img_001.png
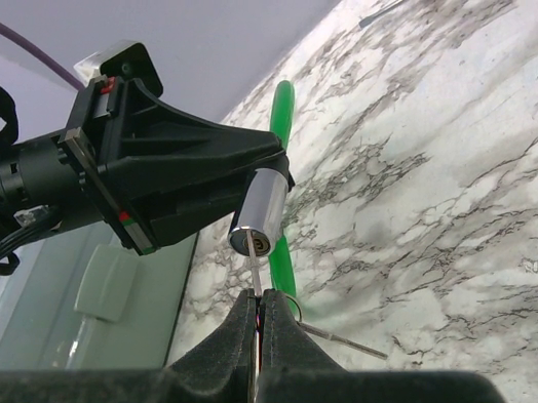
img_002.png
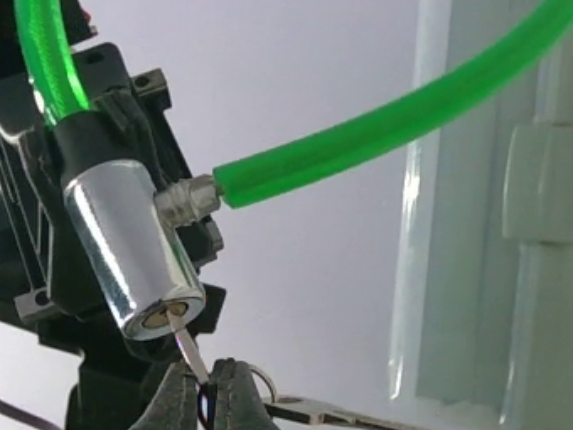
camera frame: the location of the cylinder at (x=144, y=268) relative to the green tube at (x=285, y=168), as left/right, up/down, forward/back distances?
left 1.3 in / down 0.9 in / back 0.0 in
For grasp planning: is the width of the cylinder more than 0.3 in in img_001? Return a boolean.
true
